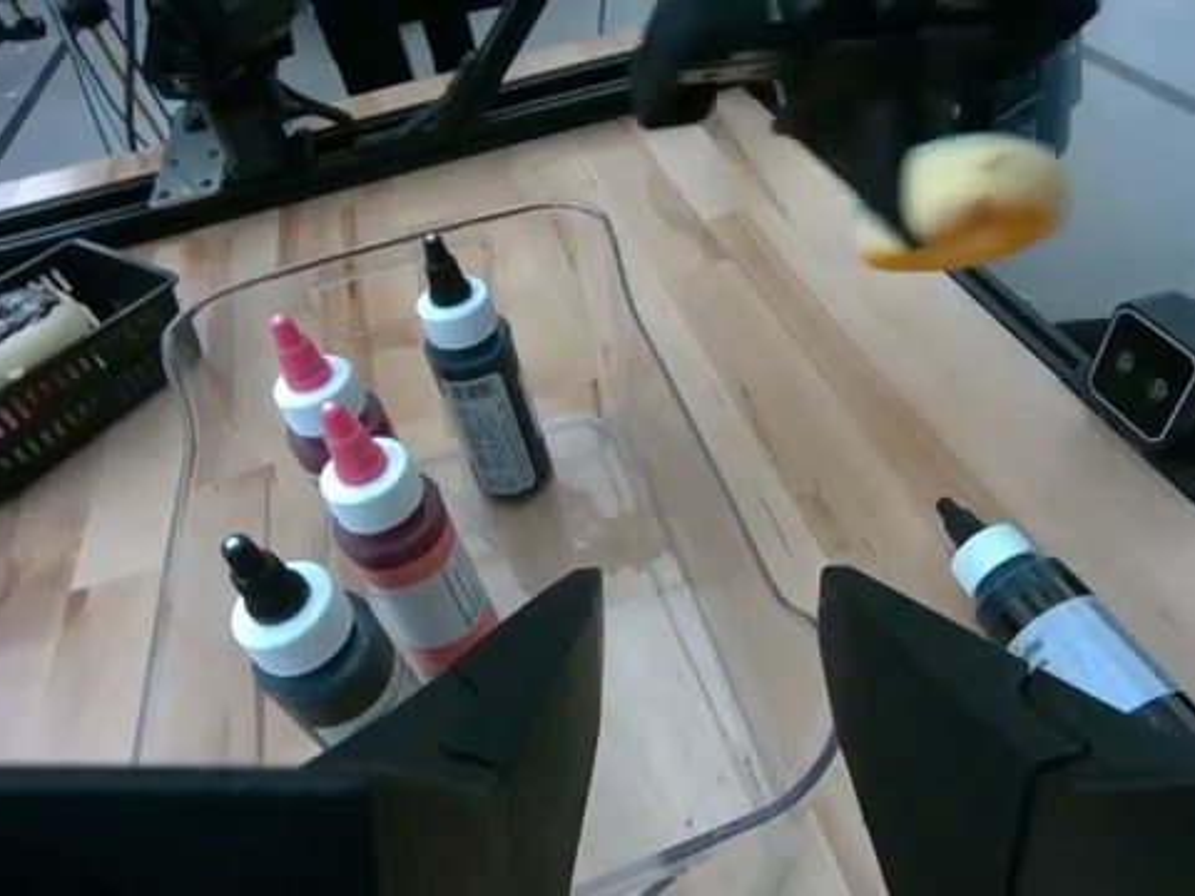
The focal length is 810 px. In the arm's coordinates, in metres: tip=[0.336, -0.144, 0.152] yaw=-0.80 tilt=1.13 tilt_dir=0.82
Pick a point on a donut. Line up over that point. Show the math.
Donut: pixel (967, 202)
Where the gripper would land: below the image
Error right in the image ≈ 0.099 m
Error up in the image ≈ 0.202 m
Image right, in the arm's axes = (cos(yaw), sin(yaw)) = (cos(-0.80), sin(-0.80)) = (0.697, -0.717)
Image up, in the arm's axes = (-sin(yaw), cos(yaw)) = (0.717, 0.697)
Move = error right · image right + error up · image up = 0.099 · (0.697, -0.717) + 0.202 · (0.717, 0.697) = (0.214, 0.070) m
Goal = tip + move = (0.336, -0.144) + (0.214, 0.070) = (0.550, -0.074) m
Length of the move = √(0.214² + 0.070²) = 0.225 m
Already lined up (within 0.02 m)? 0.225 ≥ 0.02, so no
